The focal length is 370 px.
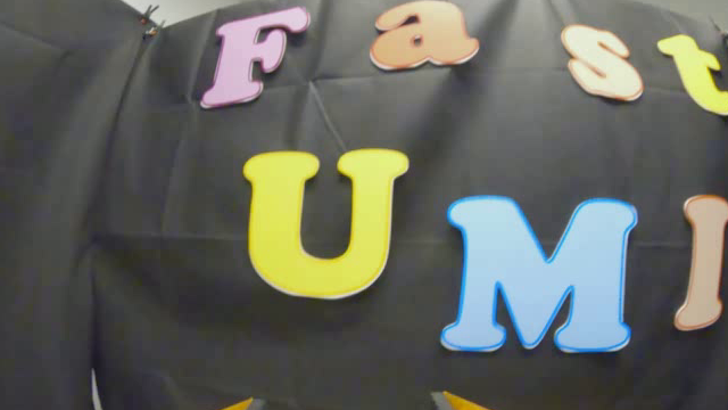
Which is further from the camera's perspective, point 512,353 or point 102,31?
point 102,31

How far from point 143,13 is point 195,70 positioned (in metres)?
0.530

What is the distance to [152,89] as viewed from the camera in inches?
36.15

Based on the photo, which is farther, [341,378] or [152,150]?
[152,150]

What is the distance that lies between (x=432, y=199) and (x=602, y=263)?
13.94 inches

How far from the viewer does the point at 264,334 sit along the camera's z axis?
0.689 metres

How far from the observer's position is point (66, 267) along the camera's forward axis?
697 millimetres

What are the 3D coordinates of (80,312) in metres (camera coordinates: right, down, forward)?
(-0.758, 0.304, 0.710)

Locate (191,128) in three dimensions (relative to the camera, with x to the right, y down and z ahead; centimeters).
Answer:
(-44.3, -23.8, 85.3)

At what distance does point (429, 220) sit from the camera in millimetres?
675

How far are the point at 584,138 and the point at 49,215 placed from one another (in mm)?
1255

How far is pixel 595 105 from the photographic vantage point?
25.12 inches

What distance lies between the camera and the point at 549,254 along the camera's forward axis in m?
0.610

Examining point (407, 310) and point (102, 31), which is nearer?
point (407, 310)

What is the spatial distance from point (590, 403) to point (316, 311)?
24.04 inches

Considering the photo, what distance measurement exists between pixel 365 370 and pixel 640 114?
2.802 ft

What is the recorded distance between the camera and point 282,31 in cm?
87.5

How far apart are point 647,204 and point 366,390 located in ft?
2.327

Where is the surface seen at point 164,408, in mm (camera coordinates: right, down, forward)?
(-517, 585, 694)

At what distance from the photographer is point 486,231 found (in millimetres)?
632

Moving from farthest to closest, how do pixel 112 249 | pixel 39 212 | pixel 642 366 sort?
pixel 112 249
pixel 39 212
pixel 642 366

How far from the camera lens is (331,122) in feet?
2.563

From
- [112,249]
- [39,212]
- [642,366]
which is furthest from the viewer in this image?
[112,249]
